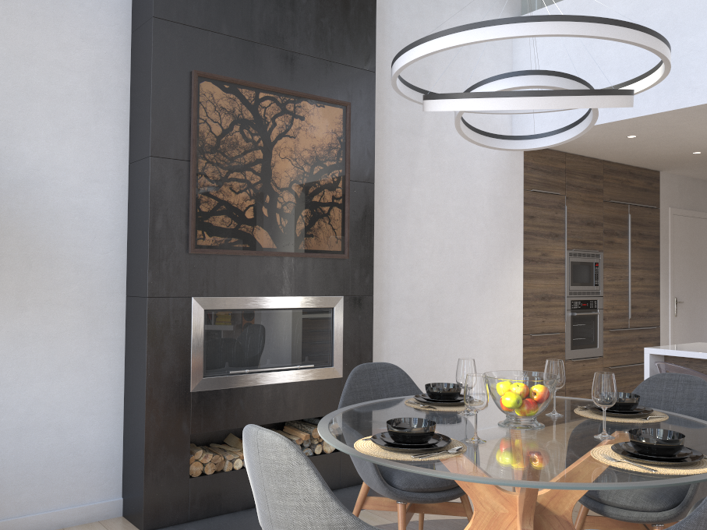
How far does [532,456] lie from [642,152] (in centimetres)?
493

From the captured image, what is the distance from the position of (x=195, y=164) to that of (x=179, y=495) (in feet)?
5.78

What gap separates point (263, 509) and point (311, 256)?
2.35 m

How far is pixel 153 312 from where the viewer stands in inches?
143

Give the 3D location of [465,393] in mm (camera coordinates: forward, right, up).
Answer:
(2268, 369, -422)

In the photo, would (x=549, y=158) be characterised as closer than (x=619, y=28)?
No

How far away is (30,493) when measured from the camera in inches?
140

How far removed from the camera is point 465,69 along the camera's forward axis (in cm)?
551

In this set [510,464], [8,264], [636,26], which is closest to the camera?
[510,464]

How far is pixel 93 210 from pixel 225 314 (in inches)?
35.5

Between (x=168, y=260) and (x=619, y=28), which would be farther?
(x=168, y=260)

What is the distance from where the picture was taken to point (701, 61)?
4563 millimetres

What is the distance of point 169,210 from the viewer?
3677 millimetres

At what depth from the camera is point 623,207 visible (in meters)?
6.86

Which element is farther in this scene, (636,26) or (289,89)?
(289,89)

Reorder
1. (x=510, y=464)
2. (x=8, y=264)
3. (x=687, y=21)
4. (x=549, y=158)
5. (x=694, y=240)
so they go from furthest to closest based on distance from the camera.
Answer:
(x=694, y=240) → (x=549, y=158) → (x=687, y=21) → (x=8, y=264) → (x=510, y=464)

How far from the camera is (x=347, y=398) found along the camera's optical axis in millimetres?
3269

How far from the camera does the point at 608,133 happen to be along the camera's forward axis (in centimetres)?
549

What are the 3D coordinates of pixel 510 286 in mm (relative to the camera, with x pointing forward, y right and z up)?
(5808, 1329, -181)

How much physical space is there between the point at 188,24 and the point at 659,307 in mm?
5688

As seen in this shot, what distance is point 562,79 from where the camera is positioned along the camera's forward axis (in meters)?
2.32

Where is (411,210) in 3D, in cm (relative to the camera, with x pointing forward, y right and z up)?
(514, 43, 41)

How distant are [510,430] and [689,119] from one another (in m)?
3.56
